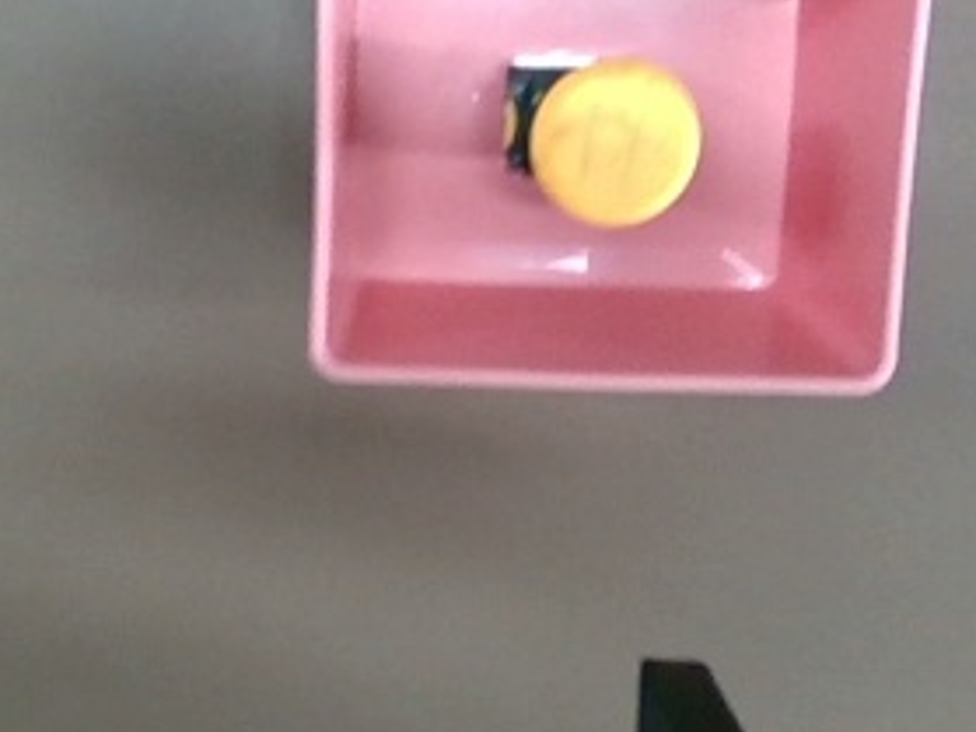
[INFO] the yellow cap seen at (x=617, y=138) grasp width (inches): 1.5
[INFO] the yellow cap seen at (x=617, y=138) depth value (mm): 311
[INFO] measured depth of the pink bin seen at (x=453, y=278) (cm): 39.9
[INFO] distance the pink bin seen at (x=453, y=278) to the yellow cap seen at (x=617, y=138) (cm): 10.1
